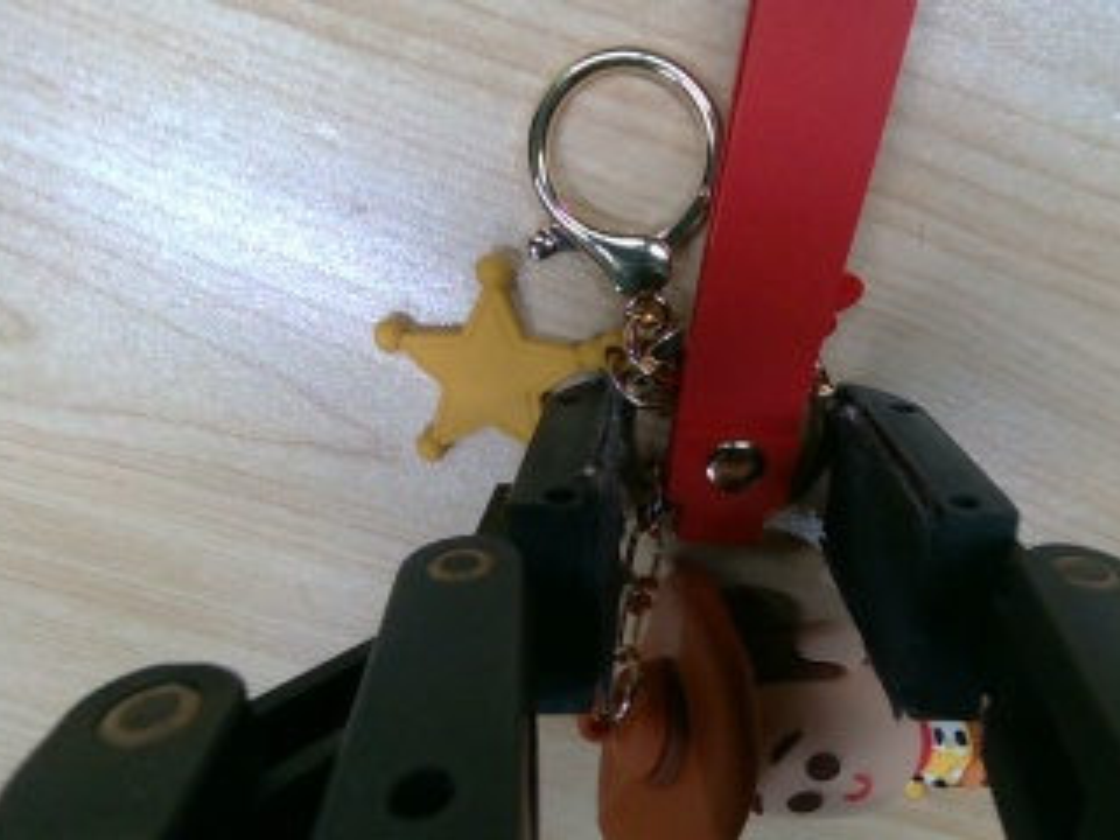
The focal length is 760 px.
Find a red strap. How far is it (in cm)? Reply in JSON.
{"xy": [820, 43], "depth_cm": 7.1}
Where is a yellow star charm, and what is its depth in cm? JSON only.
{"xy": [498, 369], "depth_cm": 10.3}
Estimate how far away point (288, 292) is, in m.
0.10
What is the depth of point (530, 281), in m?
0.10
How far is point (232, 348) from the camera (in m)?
0.10
